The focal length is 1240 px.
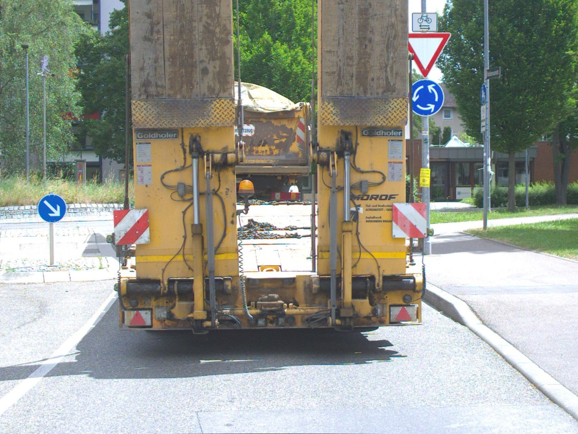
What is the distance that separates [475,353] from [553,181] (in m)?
65.3

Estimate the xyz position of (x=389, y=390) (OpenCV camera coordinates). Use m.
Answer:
(0.74, 1.27, 9.14)

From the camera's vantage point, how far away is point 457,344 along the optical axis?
10999 millimetres

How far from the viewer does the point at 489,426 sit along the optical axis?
302 inches

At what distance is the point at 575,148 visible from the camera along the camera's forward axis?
203ft

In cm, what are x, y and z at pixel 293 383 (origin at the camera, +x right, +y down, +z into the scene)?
(4, 125, 936)

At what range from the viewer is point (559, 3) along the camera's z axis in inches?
1477

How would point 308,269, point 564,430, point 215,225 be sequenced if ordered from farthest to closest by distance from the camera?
point 308,269 → point 215,225 → point 564,430

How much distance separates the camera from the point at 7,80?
2395 inches

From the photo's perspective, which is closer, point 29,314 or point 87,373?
point 87,373

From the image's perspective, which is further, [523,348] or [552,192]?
[552,192]

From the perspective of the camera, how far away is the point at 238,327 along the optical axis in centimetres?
1019

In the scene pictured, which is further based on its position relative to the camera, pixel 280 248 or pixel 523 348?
pixel 280 248

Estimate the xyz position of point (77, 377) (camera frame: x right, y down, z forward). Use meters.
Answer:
(-1.63, 1.23, 9.52)

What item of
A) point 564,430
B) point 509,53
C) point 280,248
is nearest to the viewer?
point 564,430

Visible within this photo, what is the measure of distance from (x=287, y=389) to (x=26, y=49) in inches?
2148

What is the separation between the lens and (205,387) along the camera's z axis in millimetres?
9110

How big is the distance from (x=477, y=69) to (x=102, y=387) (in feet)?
100

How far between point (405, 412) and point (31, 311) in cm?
691

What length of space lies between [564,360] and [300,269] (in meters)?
2.30

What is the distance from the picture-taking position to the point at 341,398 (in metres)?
8.76

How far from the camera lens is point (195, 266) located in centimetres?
997

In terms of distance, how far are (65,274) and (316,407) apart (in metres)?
9.65
